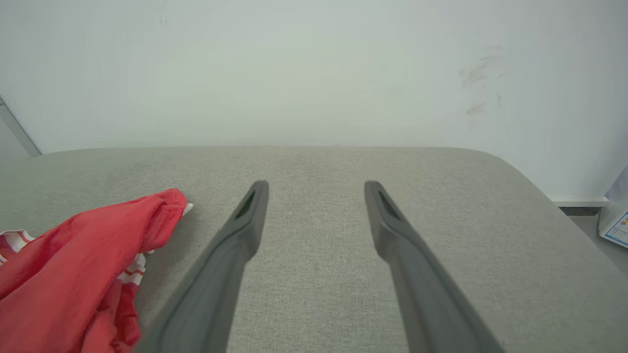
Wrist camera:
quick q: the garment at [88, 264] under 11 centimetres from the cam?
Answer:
No.
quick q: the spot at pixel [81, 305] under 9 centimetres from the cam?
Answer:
No.
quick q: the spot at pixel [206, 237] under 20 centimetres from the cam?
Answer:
No.
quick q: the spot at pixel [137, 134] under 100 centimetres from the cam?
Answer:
Yes.
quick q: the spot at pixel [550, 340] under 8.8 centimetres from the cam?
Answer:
No.
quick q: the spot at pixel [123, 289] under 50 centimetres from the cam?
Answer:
Yes.
